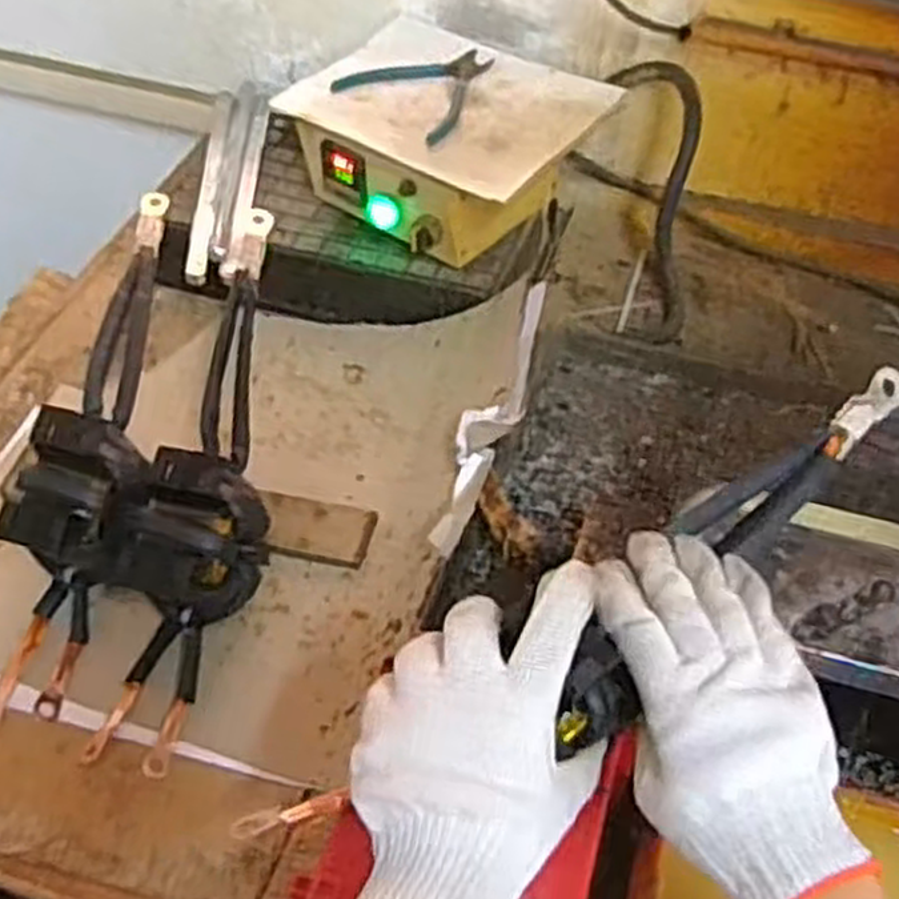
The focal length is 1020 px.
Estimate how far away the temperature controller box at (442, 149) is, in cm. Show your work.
Edge pixels: (304, 78), (543, 211)
Physical span ~ 25.1 cm
Apparent span = sqrt((543 - 304)**2 + (211 - 78)**2) = 274 px
Depth = focal length * physical span / apparent span = 1020 * 25.1 / 274 = 93.4 cm
